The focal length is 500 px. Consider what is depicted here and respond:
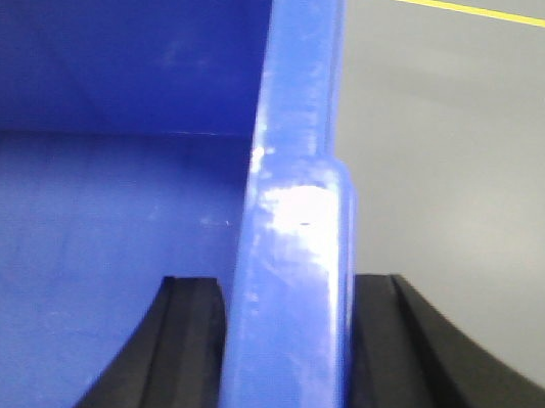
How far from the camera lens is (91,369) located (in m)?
0.260

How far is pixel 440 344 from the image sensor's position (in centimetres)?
8.5

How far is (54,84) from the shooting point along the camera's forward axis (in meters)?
0.276

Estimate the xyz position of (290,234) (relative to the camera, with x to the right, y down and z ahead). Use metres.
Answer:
(0.004, 0.006, 0.097)

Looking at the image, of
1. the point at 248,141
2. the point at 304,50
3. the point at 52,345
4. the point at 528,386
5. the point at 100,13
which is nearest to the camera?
the point at 528,386

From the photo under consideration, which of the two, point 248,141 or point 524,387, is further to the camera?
point 248,141

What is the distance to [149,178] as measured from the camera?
30.3 centimetres

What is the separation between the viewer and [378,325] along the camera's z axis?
9.5cm

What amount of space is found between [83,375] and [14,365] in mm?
37

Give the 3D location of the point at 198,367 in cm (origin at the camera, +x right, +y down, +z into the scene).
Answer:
(-1.2, 2.7, 8.5)

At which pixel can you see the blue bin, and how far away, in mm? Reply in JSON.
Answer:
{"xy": [91, 209], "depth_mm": 297}

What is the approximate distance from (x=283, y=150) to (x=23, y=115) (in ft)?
0.830

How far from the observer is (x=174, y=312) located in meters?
0.098

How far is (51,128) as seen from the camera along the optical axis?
317 millimetres

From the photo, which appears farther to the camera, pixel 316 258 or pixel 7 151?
pixel 7 151

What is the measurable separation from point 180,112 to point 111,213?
70mm

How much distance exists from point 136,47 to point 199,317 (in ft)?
0.617

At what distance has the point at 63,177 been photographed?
1.011ft
